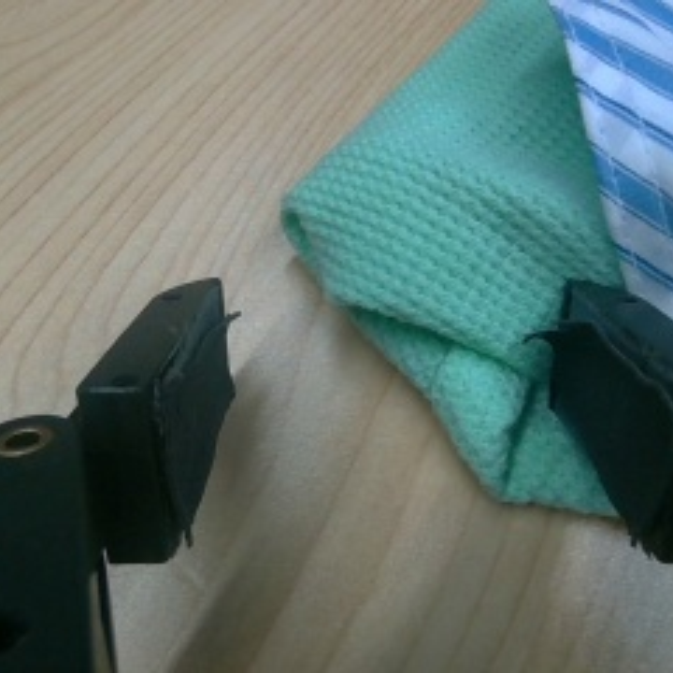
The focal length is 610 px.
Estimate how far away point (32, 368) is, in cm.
11.0
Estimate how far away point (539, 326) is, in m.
0.092
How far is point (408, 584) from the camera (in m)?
0.094
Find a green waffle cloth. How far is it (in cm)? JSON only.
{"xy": [444, 281], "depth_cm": 9.0}
